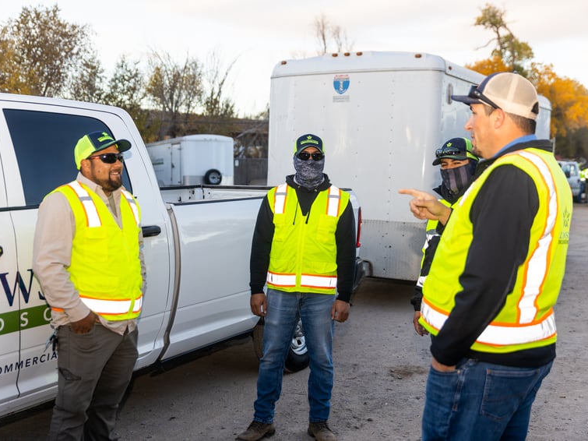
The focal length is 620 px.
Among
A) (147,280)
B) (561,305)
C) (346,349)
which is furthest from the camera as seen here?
(561,305)

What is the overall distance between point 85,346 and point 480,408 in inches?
72.5

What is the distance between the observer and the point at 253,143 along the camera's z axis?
31908mm

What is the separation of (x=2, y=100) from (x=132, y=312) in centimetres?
131

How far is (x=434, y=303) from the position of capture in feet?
7.24

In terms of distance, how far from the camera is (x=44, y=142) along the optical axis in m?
3.39

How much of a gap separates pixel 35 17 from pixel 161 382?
1929cm

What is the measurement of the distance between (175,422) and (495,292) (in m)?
3.05

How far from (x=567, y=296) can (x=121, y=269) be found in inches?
292

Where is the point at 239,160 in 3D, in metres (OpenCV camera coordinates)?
(-2.55, -2.79, 29.11)

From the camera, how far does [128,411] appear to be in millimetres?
4535

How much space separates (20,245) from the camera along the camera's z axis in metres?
3.09

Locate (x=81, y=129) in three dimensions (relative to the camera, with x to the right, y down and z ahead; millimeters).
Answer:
(-1251, -534, 3650)

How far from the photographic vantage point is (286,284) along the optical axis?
12.8 feet

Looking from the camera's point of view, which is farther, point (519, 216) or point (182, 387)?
point (182, 387)

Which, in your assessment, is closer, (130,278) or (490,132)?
(490,132)

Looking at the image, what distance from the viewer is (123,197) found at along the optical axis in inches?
127

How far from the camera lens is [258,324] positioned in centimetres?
480

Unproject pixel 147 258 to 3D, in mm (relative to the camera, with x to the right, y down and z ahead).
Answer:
(-894, 231, 3789)

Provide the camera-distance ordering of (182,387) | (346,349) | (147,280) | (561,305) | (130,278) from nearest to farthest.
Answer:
(130,278) → (147,280) → (182,387) → (346,349) → (561,305)

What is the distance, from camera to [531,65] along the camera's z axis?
3632 cm

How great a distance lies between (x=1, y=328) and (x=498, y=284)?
2.34 meters
